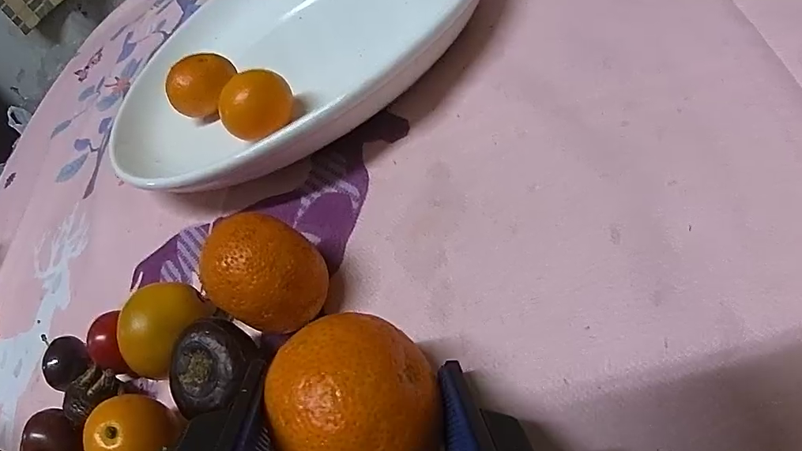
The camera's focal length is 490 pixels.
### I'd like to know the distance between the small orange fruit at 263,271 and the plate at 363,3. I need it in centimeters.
20.4cm.

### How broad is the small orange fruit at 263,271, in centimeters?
4.3cm.

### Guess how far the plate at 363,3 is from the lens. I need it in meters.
0.271m.

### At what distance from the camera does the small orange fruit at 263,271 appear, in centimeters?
14.5cm.

